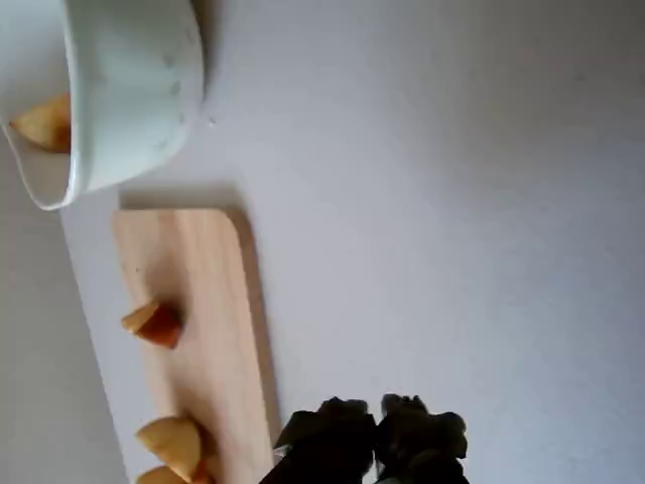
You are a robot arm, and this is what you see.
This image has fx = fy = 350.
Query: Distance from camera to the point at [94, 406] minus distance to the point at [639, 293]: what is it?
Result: Estimated 35.0 cm.
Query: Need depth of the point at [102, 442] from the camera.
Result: About 45.6 cm from the camera.
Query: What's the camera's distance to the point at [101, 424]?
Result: Roughly 45.5 cm.
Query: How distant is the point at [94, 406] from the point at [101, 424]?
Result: Around 2.6 cm.
